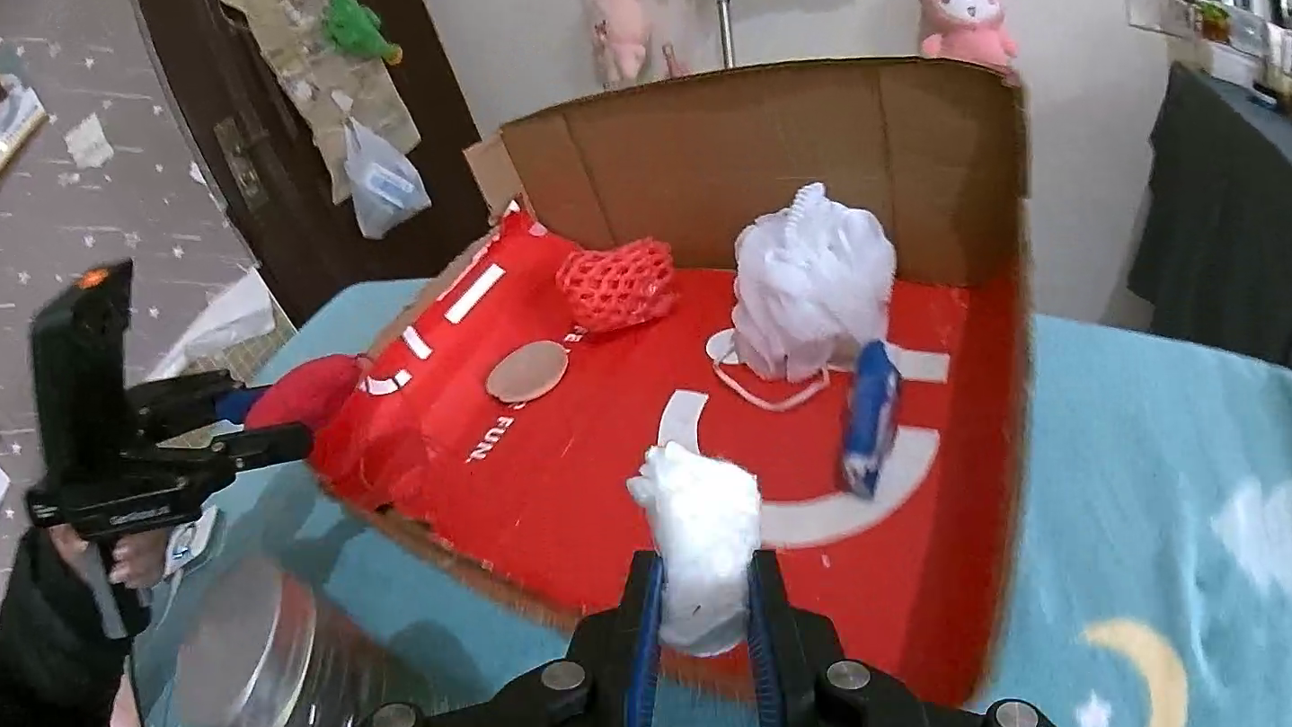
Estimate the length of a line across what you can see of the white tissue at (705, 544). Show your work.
Physical span ≈ 4.7 cm
Edges: (684, 447), (728, 649)
Span in pixels = sqrt((728 - 684)^2 + (649 - 447)^2) = 207 px
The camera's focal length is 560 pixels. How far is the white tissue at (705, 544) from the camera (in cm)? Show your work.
Depth = focal length * physical span / span in pixels = 560 * 4.7 / 207 = 12.7 cm
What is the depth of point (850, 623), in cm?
18.9
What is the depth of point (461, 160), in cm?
145.9
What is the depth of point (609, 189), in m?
0.36
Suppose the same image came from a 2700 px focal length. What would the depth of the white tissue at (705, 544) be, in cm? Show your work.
Depth = focal length * physical span / span in pixels = 2700 * 4.7 / 207 = 61.3 cm
